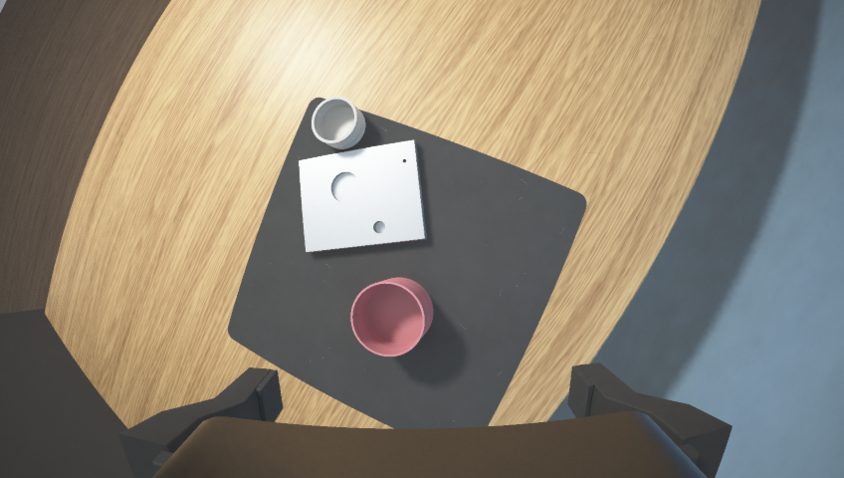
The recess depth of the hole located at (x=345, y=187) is 6mm.
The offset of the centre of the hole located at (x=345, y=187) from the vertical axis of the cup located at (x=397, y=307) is 136mm.
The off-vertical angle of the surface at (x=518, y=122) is 90°.
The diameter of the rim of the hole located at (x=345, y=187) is 32mm.
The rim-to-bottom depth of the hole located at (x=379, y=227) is 8mm.
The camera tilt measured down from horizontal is 80°.
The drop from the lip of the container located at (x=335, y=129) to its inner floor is 26mm.
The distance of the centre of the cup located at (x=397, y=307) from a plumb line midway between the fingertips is 71mm.
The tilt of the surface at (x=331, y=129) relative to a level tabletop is 0°.
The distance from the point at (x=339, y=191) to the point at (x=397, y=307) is 131mm.
